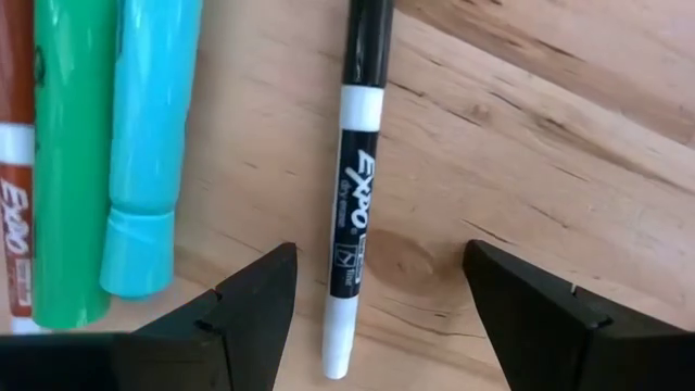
The distance from the camera to the black-and-white dry-erase marker at (x=370, y=22) comes out to 7.6 centimeters.
In the gripper's frame, the blue marker at (x=158, y=22) sits relative to its pointing line, up or down, at 6.4 centimeters up.
For the arm to point straight at the black-and-white dry-erase marker at (x=370, y=22), its up/down shift in the gripper's own frame is 6.4 centimeters up.
